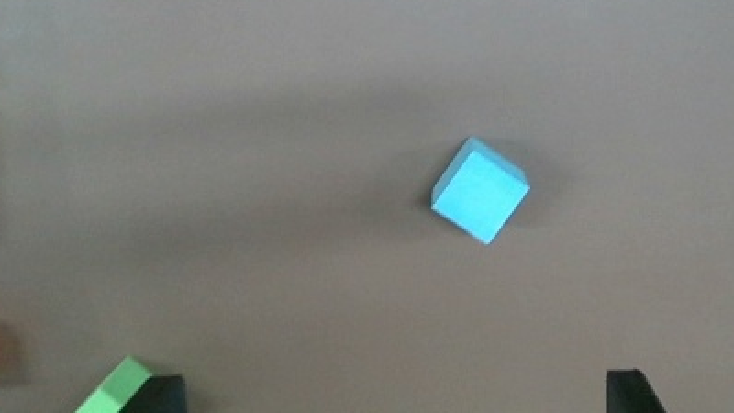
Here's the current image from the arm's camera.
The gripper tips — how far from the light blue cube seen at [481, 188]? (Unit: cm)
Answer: 43.5 cm
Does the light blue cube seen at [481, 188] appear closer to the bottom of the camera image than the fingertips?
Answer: no
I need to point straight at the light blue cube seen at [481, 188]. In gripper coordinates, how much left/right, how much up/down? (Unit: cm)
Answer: 4.4 cm right, then 4.6 cm down
